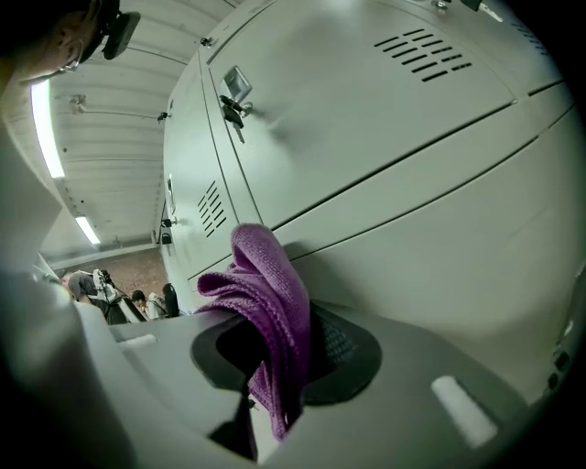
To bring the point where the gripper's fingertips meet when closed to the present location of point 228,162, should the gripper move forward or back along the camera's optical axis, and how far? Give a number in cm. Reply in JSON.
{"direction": "forward", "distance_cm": 4.1}

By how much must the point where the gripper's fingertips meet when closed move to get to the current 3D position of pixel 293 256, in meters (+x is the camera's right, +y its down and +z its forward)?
(0.008, -0.033, 0.011)

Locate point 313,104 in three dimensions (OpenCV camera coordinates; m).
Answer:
(0.018, -0.104, 0.089)

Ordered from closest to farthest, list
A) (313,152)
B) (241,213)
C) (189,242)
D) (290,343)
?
1. (290,343)
2. (313,152)
3. (241,213)
4. (189,242)

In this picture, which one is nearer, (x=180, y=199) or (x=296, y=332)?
(x=296, y=332)

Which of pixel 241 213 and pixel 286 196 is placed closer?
pixel 286 196

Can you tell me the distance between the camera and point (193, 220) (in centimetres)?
21.5

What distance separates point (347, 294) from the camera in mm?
97

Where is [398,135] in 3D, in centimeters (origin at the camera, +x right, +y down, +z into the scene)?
(6.9, -6.3, 6.5)

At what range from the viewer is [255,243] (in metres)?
0.095

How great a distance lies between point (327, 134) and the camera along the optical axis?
0.290ft

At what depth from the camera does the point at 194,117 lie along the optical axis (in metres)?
0.198

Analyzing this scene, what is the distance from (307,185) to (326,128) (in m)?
0.046

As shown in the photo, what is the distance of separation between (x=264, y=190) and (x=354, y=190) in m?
0.079

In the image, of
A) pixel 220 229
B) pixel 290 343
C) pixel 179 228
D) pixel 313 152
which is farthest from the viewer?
pixel 179 228

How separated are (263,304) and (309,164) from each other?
0.330ft

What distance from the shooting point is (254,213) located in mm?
135

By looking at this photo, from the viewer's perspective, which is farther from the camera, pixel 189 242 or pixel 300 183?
pixel 189 242

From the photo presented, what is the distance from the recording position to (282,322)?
0.219 ft

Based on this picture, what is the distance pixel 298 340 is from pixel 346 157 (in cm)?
12.0

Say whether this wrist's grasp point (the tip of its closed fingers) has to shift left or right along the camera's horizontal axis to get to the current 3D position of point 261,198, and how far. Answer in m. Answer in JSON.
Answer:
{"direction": "left", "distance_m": 0.022}

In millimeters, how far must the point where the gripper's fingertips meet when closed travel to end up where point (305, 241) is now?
49

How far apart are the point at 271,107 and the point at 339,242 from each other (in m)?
0.142

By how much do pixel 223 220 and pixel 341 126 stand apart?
159 mm

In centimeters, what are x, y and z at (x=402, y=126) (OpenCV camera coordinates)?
(7.2, -6.8, 6.2)

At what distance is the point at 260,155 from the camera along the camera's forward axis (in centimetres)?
12.2

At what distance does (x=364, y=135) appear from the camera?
0.249 ft
